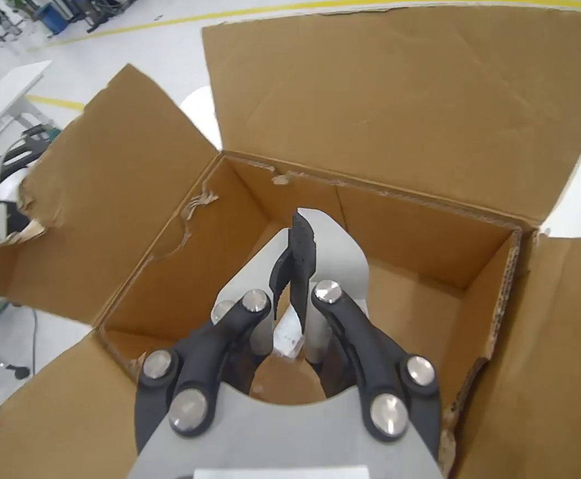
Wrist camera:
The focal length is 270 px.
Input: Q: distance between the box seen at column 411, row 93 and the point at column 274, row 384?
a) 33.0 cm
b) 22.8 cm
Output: a
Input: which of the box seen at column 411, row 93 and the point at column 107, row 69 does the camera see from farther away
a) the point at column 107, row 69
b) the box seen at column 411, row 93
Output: a
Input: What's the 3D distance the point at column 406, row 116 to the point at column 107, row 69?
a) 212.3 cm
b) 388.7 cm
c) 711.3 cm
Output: b
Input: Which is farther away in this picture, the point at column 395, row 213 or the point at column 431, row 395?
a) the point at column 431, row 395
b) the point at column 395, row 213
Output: b
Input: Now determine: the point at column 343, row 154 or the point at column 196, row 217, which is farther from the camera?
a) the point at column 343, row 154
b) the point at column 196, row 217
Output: b
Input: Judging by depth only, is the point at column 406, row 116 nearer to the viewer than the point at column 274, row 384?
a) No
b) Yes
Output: b
